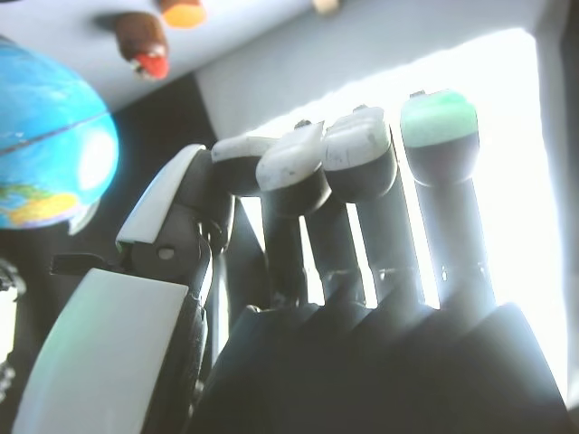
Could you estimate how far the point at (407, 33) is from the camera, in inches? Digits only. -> 16.4
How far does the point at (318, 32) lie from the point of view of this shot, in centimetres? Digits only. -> 45.6
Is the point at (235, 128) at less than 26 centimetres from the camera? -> nope
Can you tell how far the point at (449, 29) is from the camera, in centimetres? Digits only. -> 39.6
